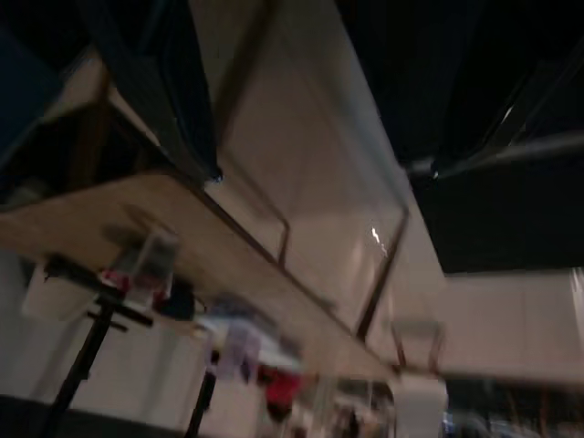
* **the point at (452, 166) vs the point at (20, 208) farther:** the point at (20, 208)
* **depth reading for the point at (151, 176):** 46.5 cm
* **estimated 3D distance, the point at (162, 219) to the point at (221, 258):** 12.9 cm
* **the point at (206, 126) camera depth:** 9.4 cm
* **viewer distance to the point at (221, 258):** 63.6 cm
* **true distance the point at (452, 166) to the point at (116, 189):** 50.7 cm
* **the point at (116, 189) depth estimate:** 51.1 cm
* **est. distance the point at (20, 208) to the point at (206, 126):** 74.6 cm
